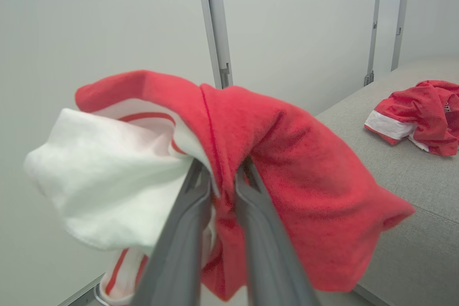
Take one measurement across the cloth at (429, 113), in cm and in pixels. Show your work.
True size ≈ 12.5 cm
Endpoints: (422, 148), (437, 80)
Size in the image = √((437 − 422)² + (148 − 80)²) = 70 px
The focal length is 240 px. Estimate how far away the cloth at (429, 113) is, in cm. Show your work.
Depth = focal length × true size / size in the image = 240 × 12.5 / 70 = 42.9 cm
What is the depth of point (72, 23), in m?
0.47
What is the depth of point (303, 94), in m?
1.08
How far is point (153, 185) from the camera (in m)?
0.11
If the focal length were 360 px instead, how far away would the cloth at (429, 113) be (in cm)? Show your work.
Depth = focal length × true size / size in the image = 360 × 12.5 / 70 = 64.3 cm
